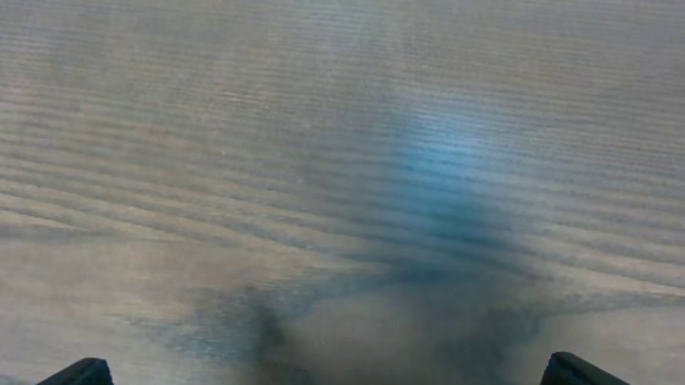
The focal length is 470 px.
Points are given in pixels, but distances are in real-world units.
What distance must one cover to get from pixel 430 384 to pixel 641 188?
0.133 metres

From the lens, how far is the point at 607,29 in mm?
263

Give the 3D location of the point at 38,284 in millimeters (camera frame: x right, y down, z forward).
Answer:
(-125, 38, 183)

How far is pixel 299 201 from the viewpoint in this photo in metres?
0.206

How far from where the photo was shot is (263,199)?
206mm

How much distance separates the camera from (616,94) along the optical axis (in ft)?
0.792

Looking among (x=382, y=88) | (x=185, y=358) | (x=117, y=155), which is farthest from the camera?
(x=382, y=88)

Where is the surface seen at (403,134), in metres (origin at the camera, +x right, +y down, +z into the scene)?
(0.028, -0.027, 0.225)

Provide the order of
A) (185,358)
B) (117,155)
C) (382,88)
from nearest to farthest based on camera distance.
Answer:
1. (185,358)
2. (117,155)
3. (382,88)

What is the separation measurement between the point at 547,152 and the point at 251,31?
0.162 meters

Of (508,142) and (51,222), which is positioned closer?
(51,222)

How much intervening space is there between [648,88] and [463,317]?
15.8cm

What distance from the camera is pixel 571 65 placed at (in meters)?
0.250

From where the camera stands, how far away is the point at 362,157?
21.8cm

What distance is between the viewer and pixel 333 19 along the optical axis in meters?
0.259

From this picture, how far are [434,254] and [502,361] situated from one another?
48 mm

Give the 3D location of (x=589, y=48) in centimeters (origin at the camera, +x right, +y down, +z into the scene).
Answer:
(12.9, -7.6, 25.6)

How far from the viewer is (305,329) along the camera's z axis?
180 mm

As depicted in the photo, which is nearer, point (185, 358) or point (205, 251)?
point (185, 358)

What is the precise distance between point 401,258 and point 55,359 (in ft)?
0.465

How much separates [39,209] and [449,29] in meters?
0.221

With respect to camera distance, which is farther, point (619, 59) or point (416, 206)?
point (619, 59)

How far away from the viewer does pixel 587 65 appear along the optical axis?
0.250 metres
